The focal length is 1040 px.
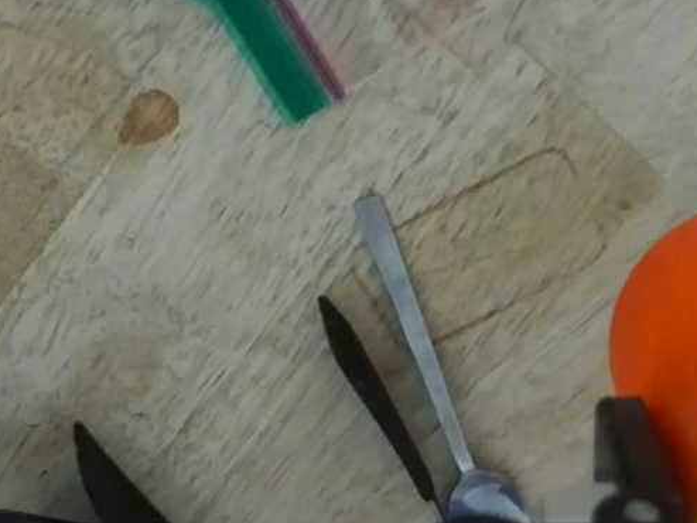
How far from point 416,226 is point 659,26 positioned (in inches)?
3.53

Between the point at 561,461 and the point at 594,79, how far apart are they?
0.13 metres

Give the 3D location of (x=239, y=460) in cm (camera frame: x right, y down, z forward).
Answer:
(-3.5, 6.5, 33.8)

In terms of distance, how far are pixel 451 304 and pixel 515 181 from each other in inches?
1.71

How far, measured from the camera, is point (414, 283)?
31.7 cm

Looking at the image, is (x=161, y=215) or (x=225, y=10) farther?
(x=161, y=215)

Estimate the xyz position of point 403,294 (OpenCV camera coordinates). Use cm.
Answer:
(1.7, 1.0, 31.4)

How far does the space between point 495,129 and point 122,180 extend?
105mm

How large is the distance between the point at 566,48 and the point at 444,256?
70mm

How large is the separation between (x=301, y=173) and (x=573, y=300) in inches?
3.74

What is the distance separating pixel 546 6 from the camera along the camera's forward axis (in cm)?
28.5

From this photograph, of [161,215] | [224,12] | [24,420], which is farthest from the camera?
[24,420]

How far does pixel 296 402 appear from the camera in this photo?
1.084ft

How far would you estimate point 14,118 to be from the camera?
28.7 cm

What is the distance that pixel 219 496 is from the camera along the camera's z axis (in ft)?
1.13

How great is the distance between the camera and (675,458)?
14.7cm

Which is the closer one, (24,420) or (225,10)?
(225,10)

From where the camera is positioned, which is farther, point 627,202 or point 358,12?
point 627,202

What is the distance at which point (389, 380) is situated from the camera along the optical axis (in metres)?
0.33

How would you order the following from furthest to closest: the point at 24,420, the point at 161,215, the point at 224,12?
the point at 24,420
the point at 161,215
the point at 224,12

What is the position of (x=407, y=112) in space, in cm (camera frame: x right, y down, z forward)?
(1.7, -4.1, 29.5)

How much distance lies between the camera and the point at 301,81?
28.7 centimetres

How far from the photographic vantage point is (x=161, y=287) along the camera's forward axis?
0.31 m
